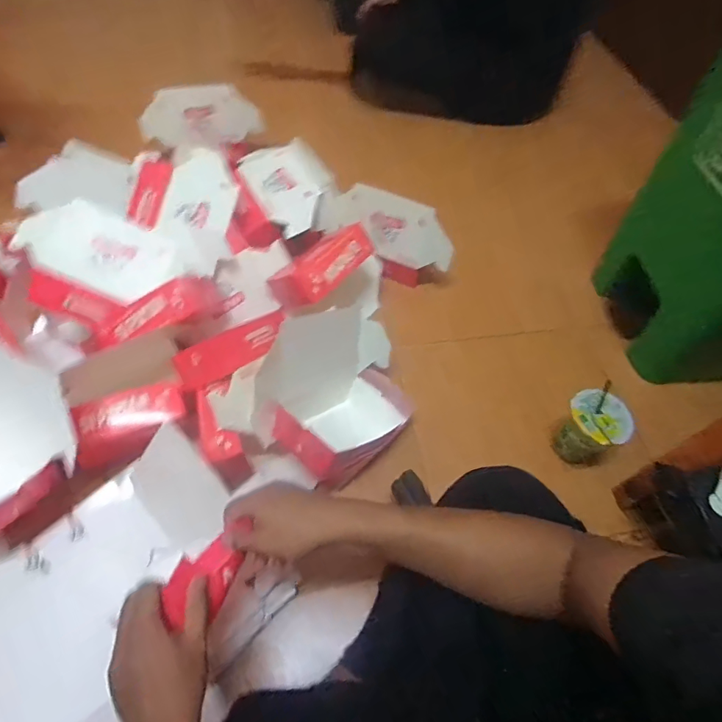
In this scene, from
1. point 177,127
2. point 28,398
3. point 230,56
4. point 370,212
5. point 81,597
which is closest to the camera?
point 81,597

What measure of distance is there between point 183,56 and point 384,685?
1.602m

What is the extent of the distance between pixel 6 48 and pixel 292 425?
1300 millimetres

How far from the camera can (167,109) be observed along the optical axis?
3.467ft

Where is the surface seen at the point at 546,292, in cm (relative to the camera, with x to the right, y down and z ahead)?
(43.2, -16.0, 108.2)

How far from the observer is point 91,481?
27.78 inches

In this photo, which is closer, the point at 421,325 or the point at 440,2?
the point at 421,325

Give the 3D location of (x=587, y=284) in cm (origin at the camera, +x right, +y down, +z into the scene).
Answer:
(51.0, -17.1, 104.6)

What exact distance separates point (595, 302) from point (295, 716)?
0.944 m

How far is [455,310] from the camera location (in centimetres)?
95.6

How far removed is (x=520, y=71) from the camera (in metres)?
1.257

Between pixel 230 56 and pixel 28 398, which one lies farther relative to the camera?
pixel 230 56

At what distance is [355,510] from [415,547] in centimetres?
6.7

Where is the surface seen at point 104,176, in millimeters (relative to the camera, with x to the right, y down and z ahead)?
(-526, -379, 954)

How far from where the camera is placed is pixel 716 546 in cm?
58.0

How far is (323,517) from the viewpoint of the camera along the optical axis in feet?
1.524

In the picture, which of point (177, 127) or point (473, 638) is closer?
point (473, 638)

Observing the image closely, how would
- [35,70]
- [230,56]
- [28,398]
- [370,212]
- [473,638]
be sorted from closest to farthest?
[473,638] → [28,398] → [370,212] → [35,70] → [230,56]

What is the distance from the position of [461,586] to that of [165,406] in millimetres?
490

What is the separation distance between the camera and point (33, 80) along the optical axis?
4.053ft

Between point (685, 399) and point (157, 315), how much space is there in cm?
95.1

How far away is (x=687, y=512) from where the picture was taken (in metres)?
0.612

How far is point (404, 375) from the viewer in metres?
0.817
